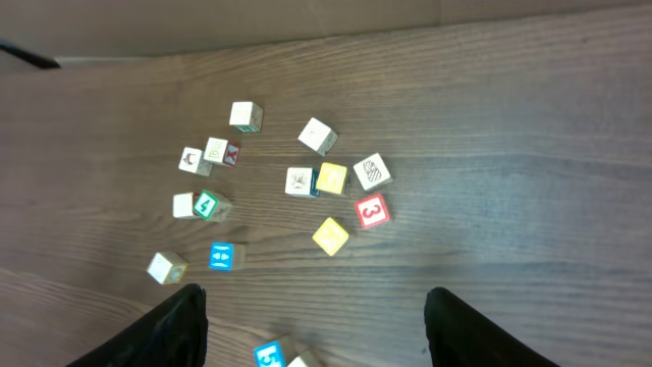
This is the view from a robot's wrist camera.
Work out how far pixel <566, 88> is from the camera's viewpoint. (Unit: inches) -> approx. 12.9 in
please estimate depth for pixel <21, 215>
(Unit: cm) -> approx. 58.6 cm
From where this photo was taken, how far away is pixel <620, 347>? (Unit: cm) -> approx. 27.7 cm
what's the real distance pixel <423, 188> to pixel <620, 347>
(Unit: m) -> approx. 0.211 m
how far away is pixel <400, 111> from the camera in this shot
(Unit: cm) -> approx. 38.2 cm
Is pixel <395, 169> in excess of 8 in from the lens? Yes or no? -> yes
